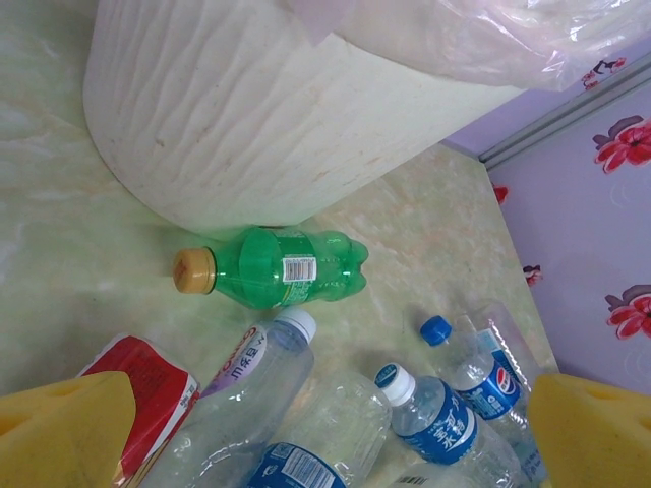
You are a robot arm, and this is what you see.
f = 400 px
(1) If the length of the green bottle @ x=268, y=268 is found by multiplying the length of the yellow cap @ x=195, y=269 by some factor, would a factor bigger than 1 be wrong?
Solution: no
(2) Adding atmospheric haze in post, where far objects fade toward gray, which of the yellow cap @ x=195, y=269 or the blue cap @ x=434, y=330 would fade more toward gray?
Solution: the blue cap
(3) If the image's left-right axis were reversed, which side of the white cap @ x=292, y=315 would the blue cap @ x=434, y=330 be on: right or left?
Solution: left
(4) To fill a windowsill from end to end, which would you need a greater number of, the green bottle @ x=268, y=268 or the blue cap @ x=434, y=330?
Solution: the blue cap
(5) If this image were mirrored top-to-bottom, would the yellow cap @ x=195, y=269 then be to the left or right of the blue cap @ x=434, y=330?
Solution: left
